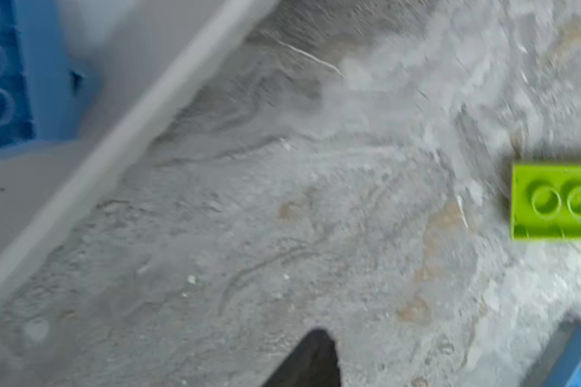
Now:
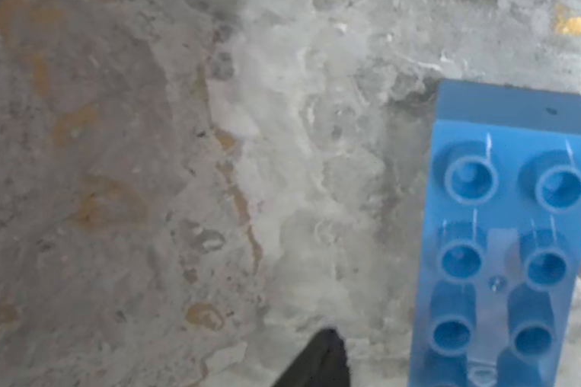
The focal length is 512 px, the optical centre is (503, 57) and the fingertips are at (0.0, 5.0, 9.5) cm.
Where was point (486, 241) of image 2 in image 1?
out of view
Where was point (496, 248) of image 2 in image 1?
out of view
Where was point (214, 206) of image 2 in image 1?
[459, 333]
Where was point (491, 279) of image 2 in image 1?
out of view
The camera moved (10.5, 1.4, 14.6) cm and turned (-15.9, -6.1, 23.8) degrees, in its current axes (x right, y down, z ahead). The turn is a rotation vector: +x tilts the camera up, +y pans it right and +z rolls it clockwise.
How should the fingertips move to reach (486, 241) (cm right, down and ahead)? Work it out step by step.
Match in image 1: out of view, so can't triangulate
Depth by eye ≈ 9.5 cm
Right of the camera ≈ -0.3 cm
Down from the camera ≈ 3.2 cm
From the fingertips = (right, down, depth) - fingertips = (-0.3, 3.2, 9.5) - (0.0, 5.0, 9.5) = (-0.3, -1.8, 0.0) cm
Would closing now pinch that exact spot? maybe
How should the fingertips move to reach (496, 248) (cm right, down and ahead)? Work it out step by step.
Match in image 1: out of view, so can't triangulate
Depth by eye ≈ 9.7 cm
Right of the camera ≈ -0.1 cm
Down from the camera ≈ 3.4 cm
From the fingertips = (right, down, depth) - fingertips = (-0.1, 3.4, 9.7) - (0.0, 5.0, 9.5) = (-0.1, -1.6, 0.2) cm
Would closing now pinch that exact spot? maybe
